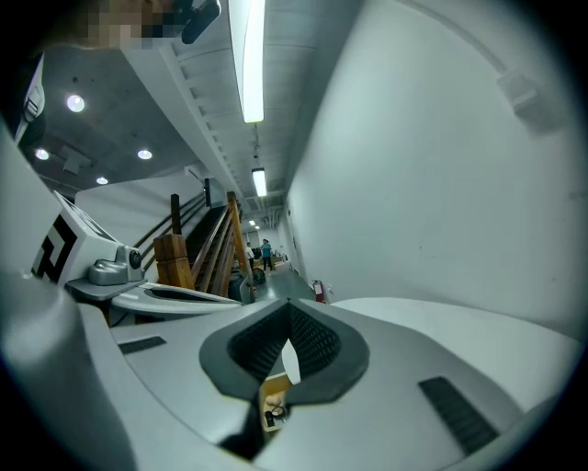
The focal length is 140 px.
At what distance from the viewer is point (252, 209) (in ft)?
14.37

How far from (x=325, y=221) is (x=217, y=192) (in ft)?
14.58

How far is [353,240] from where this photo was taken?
1.02 meters

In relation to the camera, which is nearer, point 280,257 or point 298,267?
point 298,267

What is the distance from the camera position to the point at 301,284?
126.70 inches

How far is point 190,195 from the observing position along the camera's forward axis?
339.2cm

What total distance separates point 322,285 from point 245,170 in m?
2.44

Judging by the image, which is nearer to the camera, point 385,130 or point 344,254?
point 385,130

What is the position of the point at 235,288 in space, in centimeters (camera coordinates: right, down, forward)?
(-82.3, 79.9, 183.1)

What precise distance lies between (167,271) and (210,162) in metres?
1.60

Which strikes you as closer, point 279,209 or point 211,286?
point 211,286

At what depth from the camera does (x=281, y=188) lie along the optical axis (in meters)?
3.48

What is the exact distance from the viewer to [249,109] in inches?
34.99

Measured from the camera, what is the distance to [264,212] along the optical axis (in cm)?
451.8

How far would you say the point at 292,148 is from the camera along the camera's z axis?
2.07 meters

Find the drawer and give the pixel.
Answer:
(273, 402)

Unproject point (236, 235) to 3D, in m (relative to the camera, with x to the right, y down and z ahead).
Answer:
(-1.150, 0.046, 2.708)

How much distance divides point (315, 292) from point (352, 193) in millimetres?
1469
